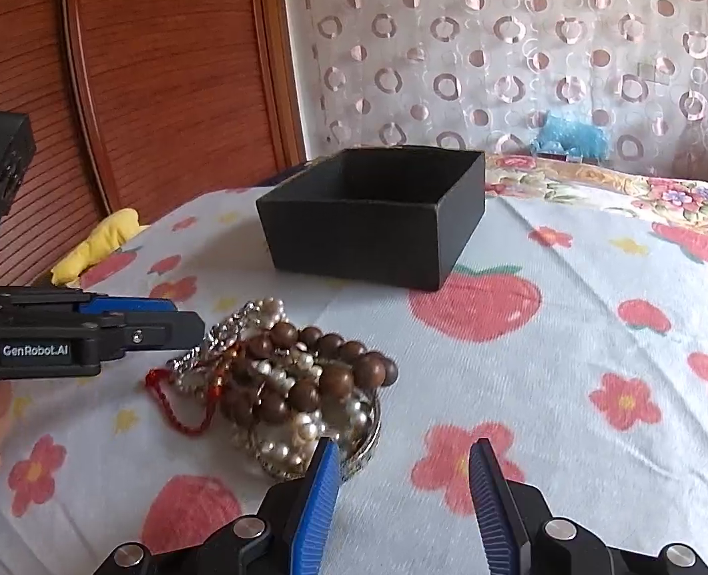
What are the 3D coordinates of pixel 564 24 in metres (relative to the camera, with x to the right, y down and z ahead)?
(0.926, -1.313, 1.483)

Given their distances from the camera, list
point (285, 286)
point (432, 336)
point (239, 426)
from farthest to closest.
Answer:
point (285, 286) → point (432, 336) → point (239, 426)

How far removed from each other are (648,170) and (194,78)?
6.472 feet

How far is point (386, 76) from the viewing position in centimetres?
201.9

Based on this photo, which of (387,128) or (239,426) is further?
(387,128)

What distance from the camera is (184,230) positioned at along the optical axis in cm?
42.6

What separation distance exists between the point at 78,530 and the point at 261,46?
144.4cm

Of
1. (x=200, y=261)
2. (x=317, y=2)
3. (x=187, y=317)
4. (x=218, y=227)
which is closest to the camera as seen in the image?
(x=187, y=317)

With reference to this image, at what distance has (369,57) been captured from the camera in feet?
6.56

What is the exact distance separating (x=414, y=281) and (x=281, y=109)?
1.36m

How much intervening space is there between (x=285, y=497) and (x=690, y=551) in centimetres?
9.1

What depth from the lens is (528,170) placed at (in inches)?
48.89

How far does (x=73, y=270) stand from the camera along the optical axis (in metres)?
0.59

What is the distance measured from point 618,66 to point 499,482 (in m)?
2.14

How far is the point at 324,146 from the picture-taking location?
239.6cm

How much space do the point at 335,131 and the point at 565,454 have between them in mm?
2403

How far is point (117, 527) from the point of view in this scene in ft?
0.45

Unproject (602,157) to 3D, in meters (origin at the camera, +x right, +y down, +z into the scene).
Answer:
(1.144, -0.666, 1.637)

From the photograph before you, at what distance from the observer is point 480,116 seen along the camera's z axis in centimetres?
192.9

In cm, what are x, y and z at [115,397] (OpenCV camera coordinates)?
(-14.7, 6.0, 21.3)

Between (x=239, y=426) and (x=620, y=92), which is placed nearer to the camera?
(x=239, y=426)

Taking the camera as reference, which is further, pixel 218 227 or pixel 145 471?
pixel 218 227

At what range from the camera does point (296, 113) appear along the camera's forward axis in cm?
228.5
